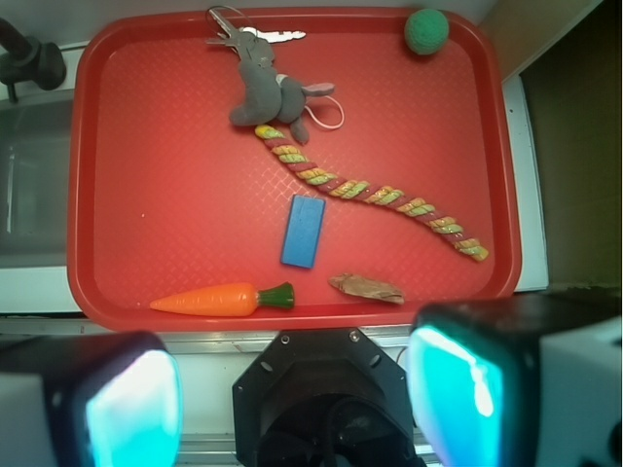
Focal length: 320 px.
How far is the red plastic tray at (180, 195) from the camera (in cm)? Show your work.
Physical size ≈ 43.8 cm
Opposite edges: (71, 175), (510, 161)
Size in the image = √((510 − 71)² + (175 − 161)²) = 439 px
Depth = focal length × physical size ÷ size in the image = 320 × 43.8 ÷ 439 = 31.9 cm
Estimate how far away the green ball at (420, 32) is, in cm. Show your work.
Physical size ≈ 4.4 cm
Opposite edges: (405, 32), (448, 32)
Size in the image = 448 − 405 = 43 px
Depth = focal length × physical size ÷ size in the image = 320 × 4.4 ÷ 43 = 32.7 cm
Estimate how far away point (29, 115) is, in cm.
33.1
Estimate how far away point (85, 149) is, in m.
0.311
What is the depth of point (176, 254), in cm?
31.4
